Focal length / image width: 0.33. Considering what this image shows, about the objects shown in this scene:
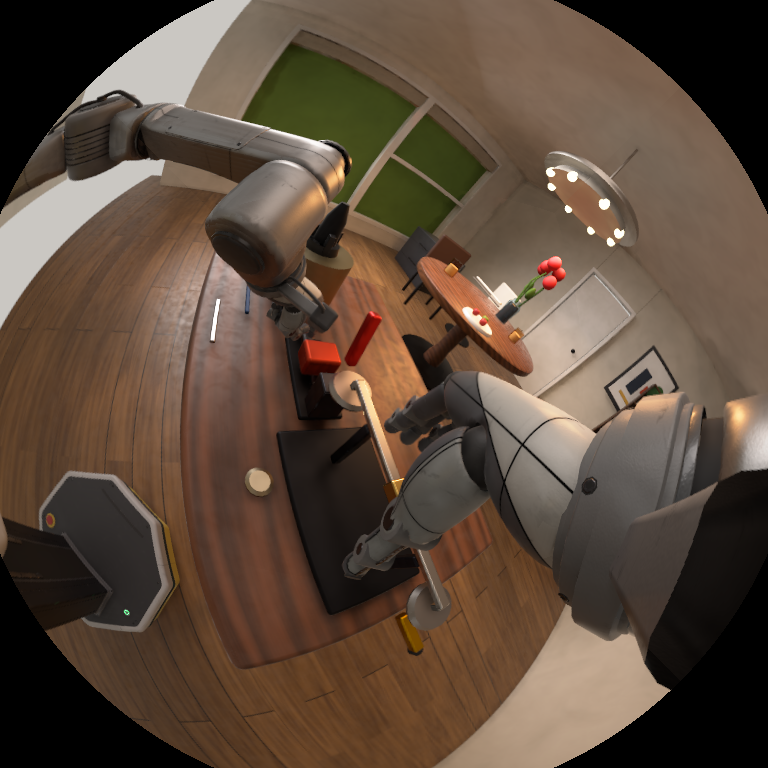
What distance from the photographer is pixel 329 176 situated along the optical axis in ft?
0.500

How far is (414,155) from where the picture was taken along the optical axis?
2.991 metres

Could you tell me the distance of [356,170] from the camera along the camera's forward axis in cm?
302.8

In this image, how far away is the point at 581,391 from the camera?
2998 mm

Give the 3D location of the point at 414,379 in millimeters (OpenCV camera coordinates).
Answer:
(84, -12, 693)

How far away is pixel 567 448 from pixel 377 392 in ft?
1.747

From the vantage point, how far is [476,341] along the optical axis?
146.6 cm

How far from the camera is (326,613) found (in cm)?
24.8

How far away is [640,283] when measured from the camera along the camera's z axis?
6.952 feet

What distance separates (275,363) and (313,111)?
162.22 inches

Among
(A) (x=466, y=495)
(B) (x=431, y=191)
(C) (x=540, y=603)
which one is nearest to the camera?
(A) (x=466, y=495)

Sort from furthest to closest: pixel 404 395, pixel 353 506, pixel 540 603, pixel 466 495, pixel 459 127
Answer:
1. pixel 459 127
2. pixel 540 603
3. pixel 404 395
4. pixel 353 506
5. pixel 466 495

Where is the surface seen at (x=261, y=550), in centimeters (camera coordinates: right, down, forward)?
(-16.6, 22.6, 26.4)

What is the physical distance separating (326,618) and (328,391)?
0.347 metres

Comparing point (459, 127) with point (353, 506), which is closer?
point (353, 506)

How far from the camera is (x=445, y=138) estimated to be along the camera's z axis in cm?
275.6

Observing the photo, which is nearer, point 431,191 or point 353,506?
point 353,506

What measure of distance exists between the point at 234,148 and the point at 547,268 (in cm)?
225.2

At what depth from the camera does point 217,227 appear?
0.120 metres

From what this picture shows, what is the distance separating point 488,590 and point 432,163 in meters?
5.625

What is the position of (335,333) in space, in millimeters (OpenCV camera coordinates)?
(-122, -127, 619)

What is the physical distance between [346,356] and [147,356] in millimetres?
1339
